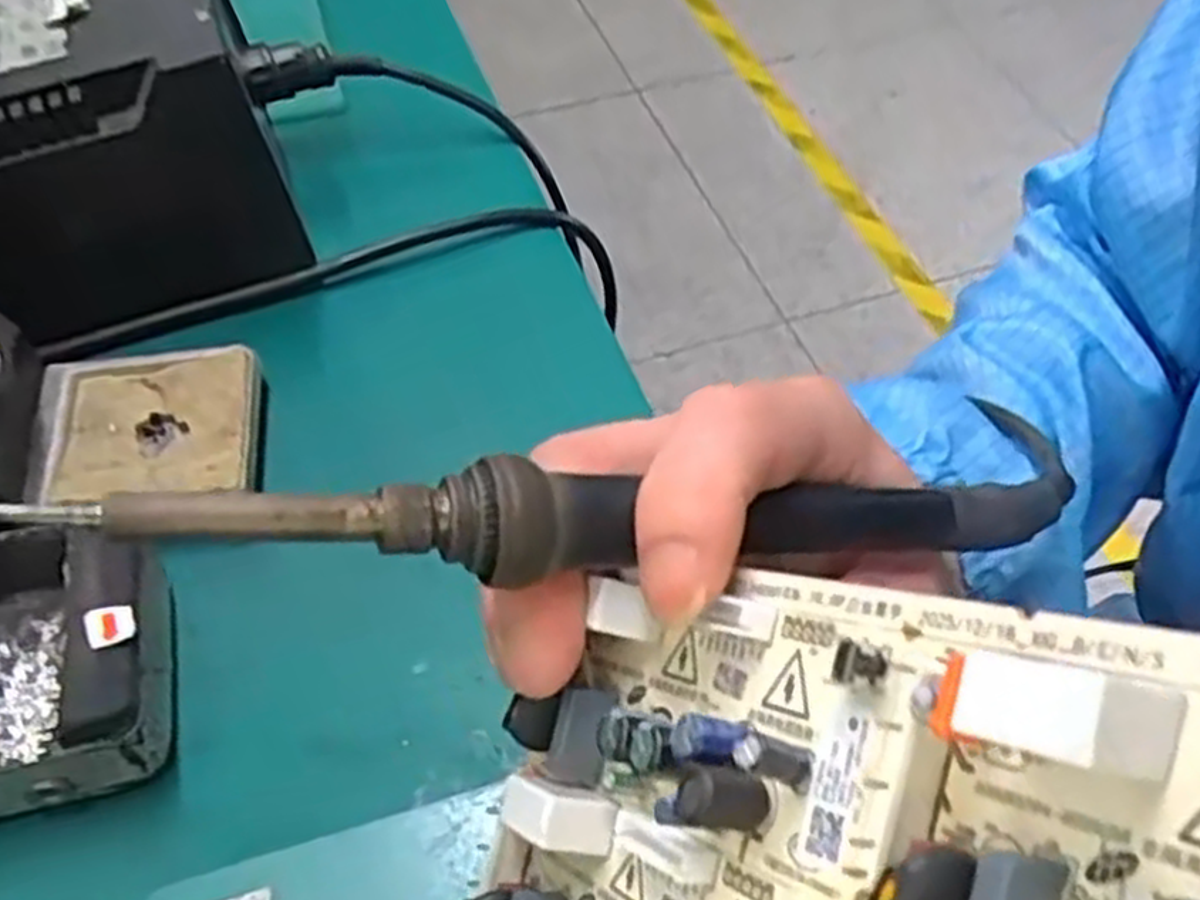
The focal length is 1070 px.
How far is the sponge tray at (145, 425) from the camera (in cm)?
35.4
